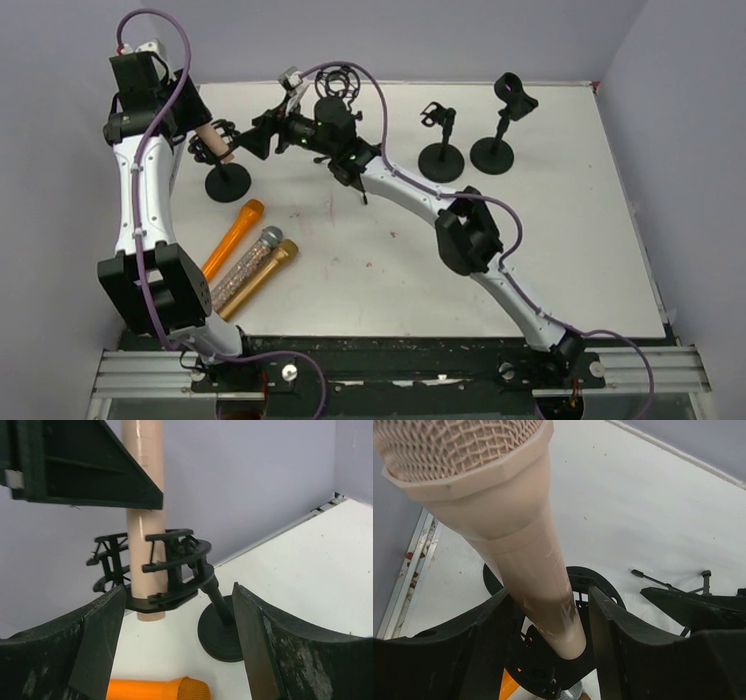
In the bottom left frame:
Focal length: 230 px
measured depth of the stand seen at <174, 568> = 6.6 inches
